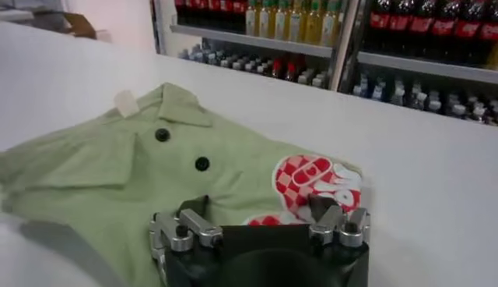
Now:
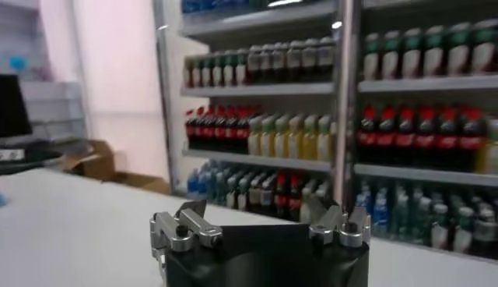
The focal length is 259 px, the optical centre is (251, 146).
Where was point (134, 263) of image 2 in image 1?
[82, 114]
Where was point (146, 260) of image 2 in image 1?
[96, 112]
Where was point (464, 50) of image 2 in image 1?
out of view
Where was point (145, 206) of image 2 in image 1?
[98, 74]
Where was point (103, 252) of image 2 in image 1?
[49, 106]
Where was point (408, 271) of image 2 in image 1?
[358, 126]
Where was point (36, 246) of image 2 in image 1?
out of view
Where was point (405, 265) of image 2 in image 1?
[356, 122]
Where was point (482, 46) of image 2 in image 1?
out of view
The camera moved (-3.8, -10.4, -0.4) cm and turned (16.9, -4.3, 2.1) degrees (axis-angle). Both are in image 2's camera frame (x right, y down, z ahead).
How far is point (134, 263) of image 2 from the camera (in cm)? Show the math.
Same point in image 1: (82, 114)
Lens distortion: small
With the camera's turn undone = (82, 114) rotated by (-16.9, 4.3, -2.1) degrees = (107, 196)
Parallax in y = 196 - 263 = -67 px
Pixels from centre = 196 - 146 = 50 px
Depth = (focal length * move down - pixels from centre * move ahead) / parallax = (259 * (-10.4) - 50 * (-0.4)) / (-67) = (-2693.6 - (-20)) / (-67) = -2673.6 / (-67) = 39.9 cm
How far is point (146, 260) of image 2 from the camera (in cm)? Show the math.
Same point in image 1: (96, 112)
Lens distortion: small
With the camera's turn undone = (96, 112) rotated by (-16.9, 4.3, -2.1) degrees = (121, 194)
Parallax in y = 194 - 260 = -66 px
Pixels from centre = 194 - 146 = 48 px
Depth = (focal length * move down - pixels from centre * move ahead) / parallax = (259 * (-10.4) - 48 * (-0.4)) / (-66) = (-2693.6 - (-19.2)) / (-66) = -2674.4 / (-66) = 40.5 cm
